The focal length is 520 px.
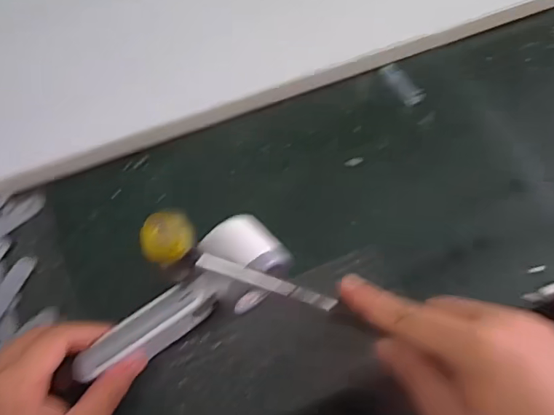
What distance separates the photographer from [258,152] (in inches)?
19.63

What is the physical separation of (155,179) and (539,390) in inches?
13.62

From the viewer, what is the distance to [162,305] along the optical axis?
0.383 metres

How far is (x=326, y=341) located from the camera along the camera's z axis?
41.1 centimetres

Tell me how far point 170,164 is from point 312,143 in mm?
137

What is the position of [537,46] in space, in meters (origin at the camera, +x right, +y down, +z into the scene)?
(0.276, -0.171, 0.545)

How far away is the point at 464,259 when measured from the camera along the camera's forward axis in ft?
1.434

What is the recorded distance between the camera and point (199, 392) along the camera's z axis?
1.289ft

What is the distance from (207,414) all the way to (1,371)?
14.6 centimetres

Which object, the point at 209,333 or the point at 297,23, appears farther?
the point at 297,23

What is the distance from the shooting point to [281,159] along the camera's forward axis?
0.492 meters

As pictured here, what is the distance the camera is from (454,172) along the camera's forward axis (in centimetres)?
47.0

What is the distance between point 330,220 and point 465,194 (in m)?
0.122

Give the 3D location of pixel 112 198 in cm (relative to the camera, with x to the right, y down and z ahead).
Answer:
(-14.8, -0.8, 46.6)

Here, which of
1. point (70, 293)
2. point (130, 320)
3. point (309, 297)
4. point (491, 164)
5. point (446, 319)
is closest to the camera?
point (446, 319)

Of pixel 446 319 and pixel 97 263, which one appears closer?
pixel 446 319

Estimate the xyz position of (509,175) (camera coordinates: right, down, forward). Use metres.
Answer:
(0.211, -0.030, 0.469)

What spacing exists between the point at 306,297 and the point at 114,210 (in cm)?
21.4

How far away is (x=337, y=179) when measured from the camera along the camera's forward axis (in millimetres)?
478

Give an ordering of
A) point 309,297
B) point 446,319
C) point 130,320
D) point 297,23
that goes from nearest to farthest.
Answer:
1. point 446,319
2. point 309,297
3. point 130,320
4. point 297,23

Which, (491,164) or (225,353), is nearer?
(225,353)

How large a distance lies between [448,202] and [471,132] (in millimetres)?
83

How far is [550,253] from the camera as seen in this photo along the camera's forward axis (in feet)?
1.429
